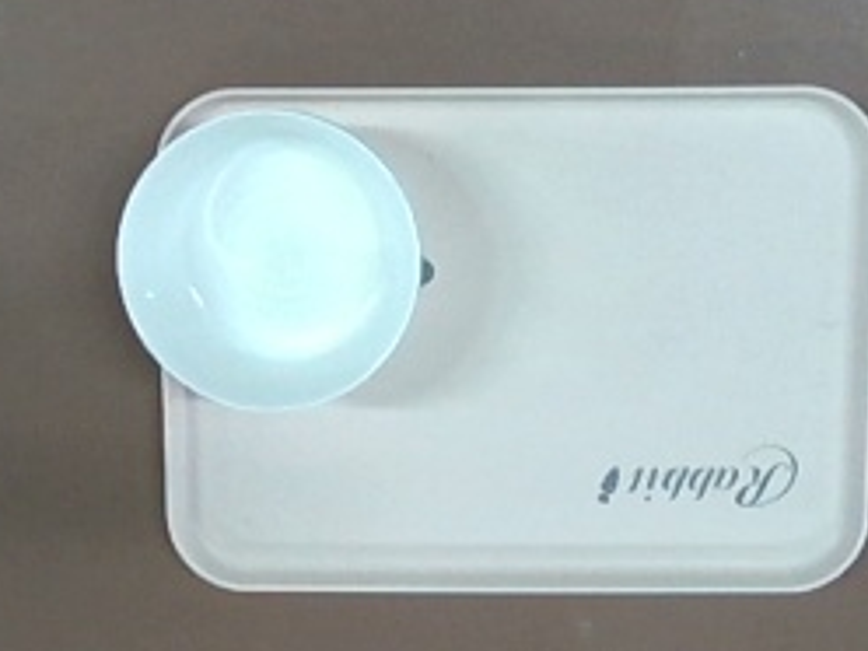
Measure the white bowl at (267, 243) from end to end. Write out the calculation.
Actual size ≈ 12.0 cm
Edge pixels: (117, 260), (418, 260)
Size in pixels = 418 - 117 = 301 px
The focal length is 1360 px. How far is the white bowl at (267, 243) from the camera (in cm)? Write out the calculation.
Depth = focal length · actual size / size in pixels = 1360 · 12.0 / 301 = 54.2 cm
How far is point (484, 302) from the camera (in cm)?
58.8
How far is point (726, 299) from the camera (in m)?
0.583
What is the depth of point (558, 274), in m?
0.585
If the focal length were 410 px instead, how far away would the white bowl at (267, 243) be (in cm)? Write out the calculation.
Depth = focal length · actual size / size in pixels = 410 · 12.0 / 301 = 16.3 cm
